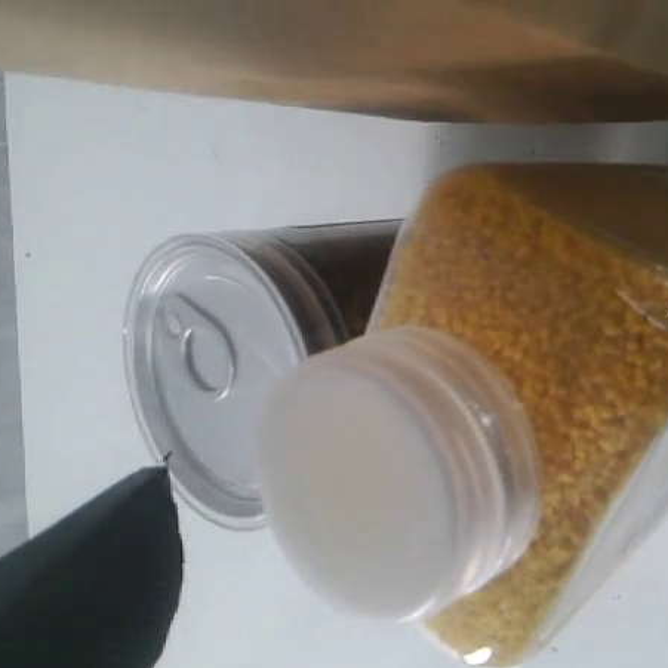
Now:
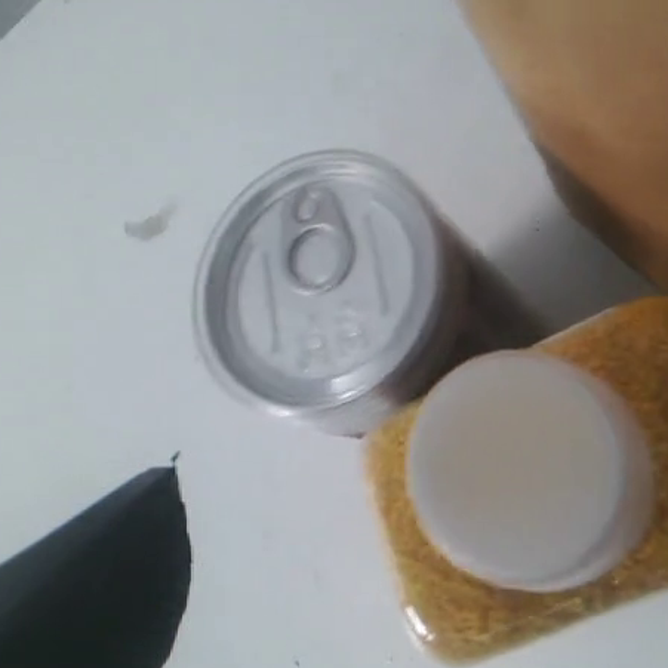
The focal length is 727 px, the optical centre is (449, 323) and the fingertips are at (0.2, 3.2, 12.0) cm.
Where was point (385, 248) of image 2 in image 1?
[242, 307]
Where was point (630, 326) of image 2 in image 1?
[431, 232]
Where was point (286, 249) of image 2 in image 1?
[186, 370]
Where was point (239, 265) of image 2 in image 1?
[174, 414]
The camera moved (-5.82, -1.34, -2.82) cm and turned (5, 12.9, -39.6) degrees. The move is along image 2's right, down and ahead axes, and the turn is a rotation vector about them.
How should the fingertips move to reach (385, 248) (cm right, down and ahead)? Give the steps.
Same point in image 1: (242, 307)
Lens distortion: small
Corrected for the turn = (242, 307) rotated by (-5, -12.9, 39.6) degrees = (108, 171)
Disparity in x = 108 - 385 = -277 px
Pixels from centre = 108 - 449 = -341 px
Depth = (focal length * move right - pixels from centre * move ahead) / disparity = (727 * (-5.82) - (-341) * (-2.82)) / (-277) = (-4231.14 - 961.62) / (-277) = -5192.76 / (-277) = 18.7 cm
Right of the camera = (x - centre x) * depth / focal length = (385 - 449) * 18.7 / 727 = -1.6 cm
Down from the camera = (y - centre y) * depth / focal length = (248 - 323) * 18.7 / 727 = -1.9 cm
From the fingertips = (right, down, depth) - fingertips = (-1.6, -1.9, 18.7) - (0.2, 3.2, 12.0) = (-1.8, -5.1, 6.7) cm
Between the fingers? no
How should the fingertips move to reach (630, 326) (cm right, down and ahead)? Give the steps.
Same point in image 1: (431, 232)
Lens distortion: small
Corrected for the turn = (431, 232) rotated by (-5, -12.9, 39.6) degrees = (320, 244)
Disparity in x = 320 - 630 = -310 px
Pixels from centre = 320 - 449 = -129 px
Depth = (focal length * move right - pixels from centre * move ahead) / disparity = (727 * (-5.82) - (-129) * (-2.82)) / (-310) = (-4231.14 - 363.78) / (-310) = -4594.92 / (-310) = 14.8 cm
Right of the camera = (x - centre x) * depth / focal length = (630 - 449) * 14.8 / 727 = 3.7 cm
Down from the camera = (y - centre y) * depth / focal length = (326 - 323) * 14.8 / 727 = 0.1 cm
From the fingertips = (right, down, depth) - fingertips = (3.7, 0.1, 14.8) - (0.2, 3.2, 12.0) = (3.5, -3.1, 2.8) cm
Between the fingers? no
